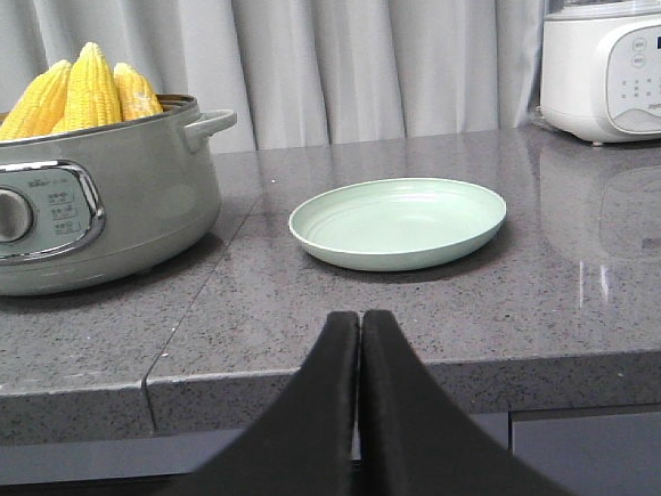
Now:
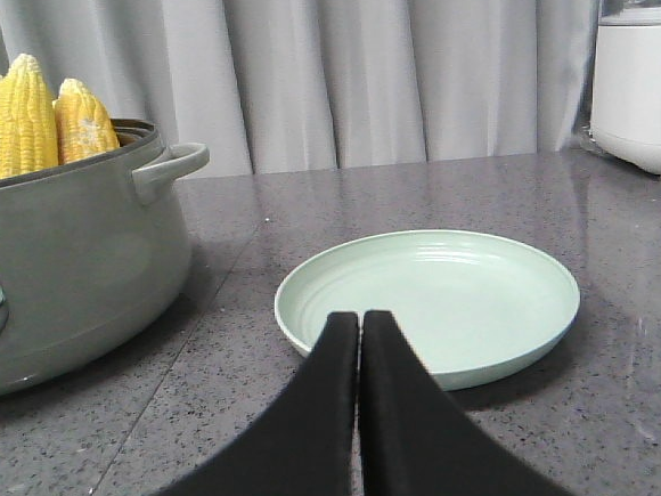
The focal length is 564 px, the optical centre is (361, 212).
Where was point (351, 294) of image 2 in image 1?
[344, 225]
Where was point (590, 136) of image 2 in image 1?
[541, 114]
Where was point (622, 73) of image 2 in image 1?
[561, 59]
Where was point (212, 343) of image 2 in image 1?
[242, 255]
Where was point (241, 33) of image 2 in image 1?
[246, 29]
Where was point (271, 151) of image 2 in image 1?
[272, 130]
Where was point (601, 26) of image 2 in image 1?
[546, 21]
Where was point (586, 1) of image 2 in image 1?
[535, 1]
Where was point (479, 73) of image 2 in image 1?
[448, 62]
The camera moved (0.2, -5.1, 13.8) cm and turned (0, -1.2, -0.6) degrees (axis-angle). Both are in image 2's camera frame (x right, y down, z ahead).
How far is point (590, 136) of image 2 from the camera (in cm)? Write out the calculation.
Same point in image 1: (541, 114)
Lens distortion: small
With the camera's turn undone = (541, 114) rotated by (0, 1.2, 0.6) degrees = (555, 115)
Disparity in x = 555 - 590 = -35 px
Pixels from centre = 555 - 361 = 194 px
Depth = (focal length · move right - pixels from centre · move ahead) / disparity = (564 · 0.2 - 194 · 13.8) / (-35) = (112.8 - 2677.2) / (-35) = -2564.4 / (-35) = 73.3 cm
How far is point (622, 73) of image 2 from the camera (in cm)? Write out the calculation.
Same point in image 1: (561, 59)
Lens distortion: small
With the camera's turn undone = (561, 59) rotated by (0, 1.2, 0.6) degrees = (576, 60)
Disparity in x = 576 - 622 = -46 px
Pixels from centre = 576 - 361 = 215 px
Depth = (focal length · move right - pixels from centre · move ahead) / disparity = (564 · 0.2 - 215 · 13.8) / (-46) = (112.8 - 2967) / (-46) = -2854.2 / (-46) = 62.0 cm
